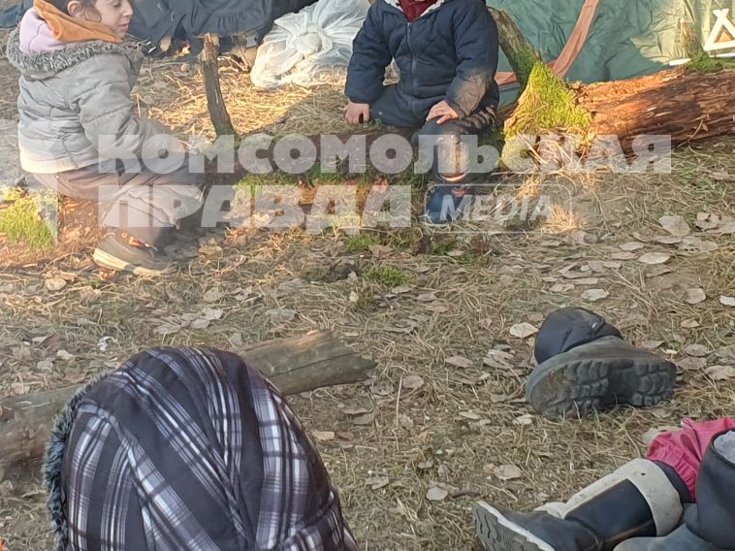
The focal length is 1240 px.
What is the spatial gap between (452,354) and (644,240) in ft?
4.05

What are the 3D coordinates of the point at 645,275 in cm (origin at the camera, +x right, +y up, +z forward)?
(110, 1, 502)

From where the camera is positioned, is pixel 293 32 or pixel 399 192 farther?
pixel 293 32

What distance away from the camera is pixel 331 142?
240 inches

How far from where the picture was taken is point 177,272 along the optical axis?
5.12 metres

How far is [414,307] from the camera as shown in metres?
4.84

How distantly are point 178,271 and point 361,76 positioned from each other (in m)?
1.42

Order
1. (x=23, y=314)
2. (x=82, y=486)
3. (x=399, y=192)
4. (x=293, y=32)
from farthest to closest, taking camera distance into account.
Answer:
(x=293, y=32), (x=399, y=192), (x=23, y=314), (x=82, y=486)

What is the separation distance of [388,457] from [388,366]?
0.54 meters

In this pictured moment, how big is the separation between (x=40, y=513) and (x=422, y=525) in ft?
3.64

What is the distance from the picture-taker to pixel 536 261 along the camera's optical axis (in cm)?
519

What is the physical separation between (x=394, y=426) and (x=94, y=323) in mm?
1335

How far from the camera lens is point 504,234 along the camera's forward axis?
5434 millimetres

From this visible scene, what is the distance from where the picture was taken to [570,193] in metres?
5.68

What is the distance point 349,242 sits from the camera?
5317mm

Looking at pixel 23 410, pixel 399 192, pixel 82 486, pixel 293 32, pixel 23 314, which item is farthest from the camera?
pixel 293 32

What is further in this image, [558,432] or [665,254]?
[665,254]

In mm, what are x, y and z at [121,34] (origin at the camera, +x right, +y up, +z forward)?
(-1110, 1087, 5470)

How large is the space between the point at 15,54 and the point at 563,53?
2.83 m

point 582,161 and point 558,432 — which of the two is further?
point 582,161

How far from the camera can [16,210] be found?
17.2ft

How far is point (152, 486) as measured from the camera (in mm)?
1417

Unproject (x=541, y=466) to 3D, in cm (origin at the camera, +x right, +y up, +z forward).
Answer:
(53, -58, 390)
